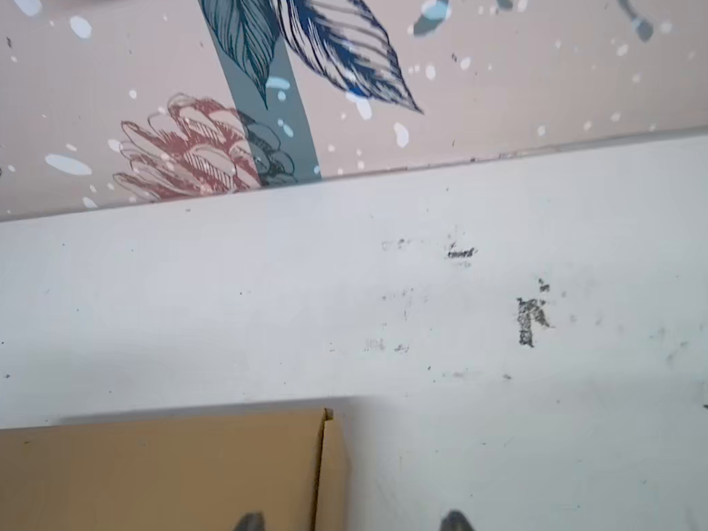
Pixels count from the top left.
- Give me the range from the camera to pixel (689, 506). Answer in inches.
- Depth: 10.4 inches.
- Give me the range from the camera to pixel (239, 88). Answer in inches.
- Depth: 22.2 inches.
- Give me the range from the camera to pixel (381, 5). Answer in inches.
- Depth: 19.3 inches.
- Give me the range from the camera to pixel (512, 451). Answer in inches.
- Depth: 12.0 inches.
